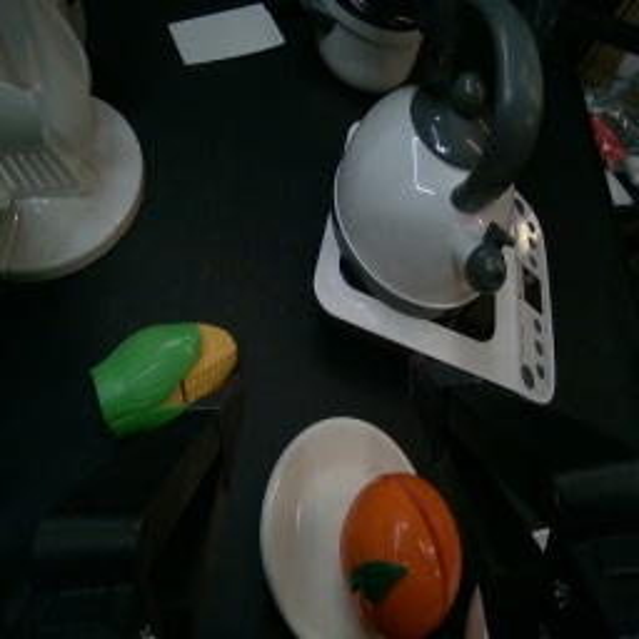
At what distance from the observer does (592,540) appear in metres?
0.071

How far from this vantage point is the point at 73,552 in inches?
2.69

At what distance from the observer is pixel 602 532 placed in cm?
7.2

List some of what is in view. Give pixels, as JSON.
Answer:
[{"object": "orange", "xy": [400, 545]}, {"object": "toy corn", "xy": [163, 370]}, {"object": "white plate", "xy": [305, 510]}]

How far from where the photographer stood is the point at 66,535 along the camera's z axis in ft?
0.227
